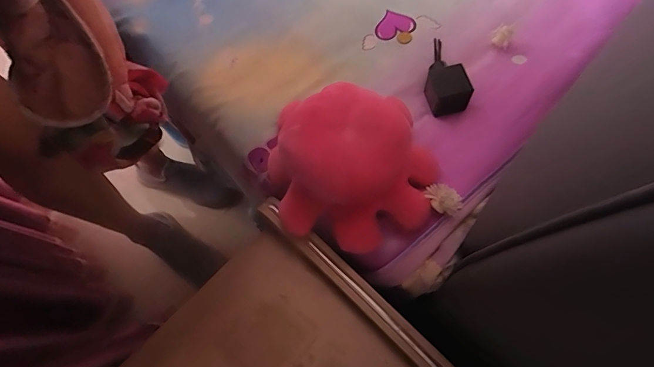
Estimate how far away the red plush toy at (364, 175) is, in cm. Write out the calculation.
Endpoints: (268, 171), (440, 171)
Actual span ≈ 18.0 cm
Span in the image = 440 - 268 = 172 px
Focal length ≈ 380 px
Distance = focal length · actual span / span in the image = 380 · 18.0 / 172 = 39.8 cm
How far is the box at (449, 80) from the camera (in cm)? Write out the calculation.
Endpoints: (434, 38), (463, 111)
Actual span ≈ 10.4 cm
Span in the image = √((463 - 434)² + (111 - 38)²) = 79 px
Distance = focal length · actual span / span in the image = 380 · 10.4 / 79 = 50.0 cm
